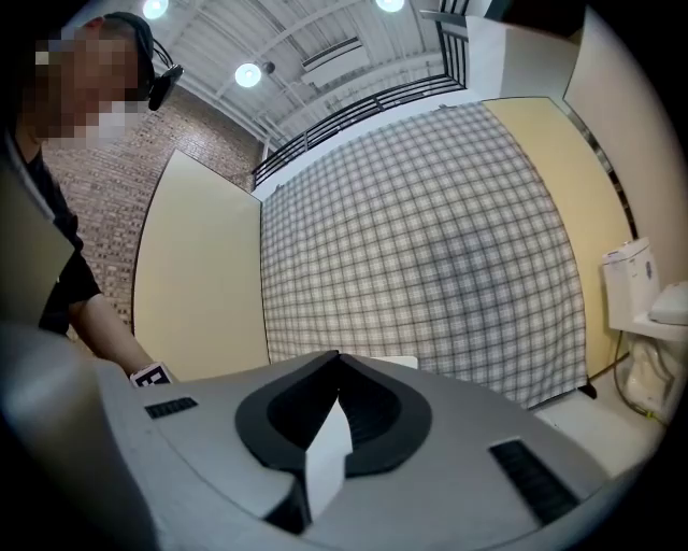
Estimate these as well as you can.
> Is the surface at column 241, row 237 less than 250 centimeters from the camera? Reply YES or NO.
YES
